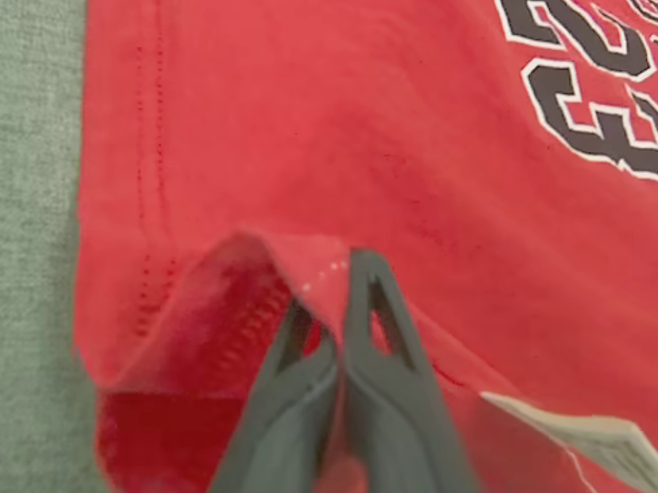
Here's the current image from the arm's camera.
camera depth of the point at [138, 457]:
12.7cm
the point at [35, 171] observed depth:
14.1cm
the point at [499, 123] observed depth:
21.7cm
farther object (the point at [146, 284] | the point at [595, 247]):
the point at [595, 247]
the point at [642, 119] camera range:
26.6cm
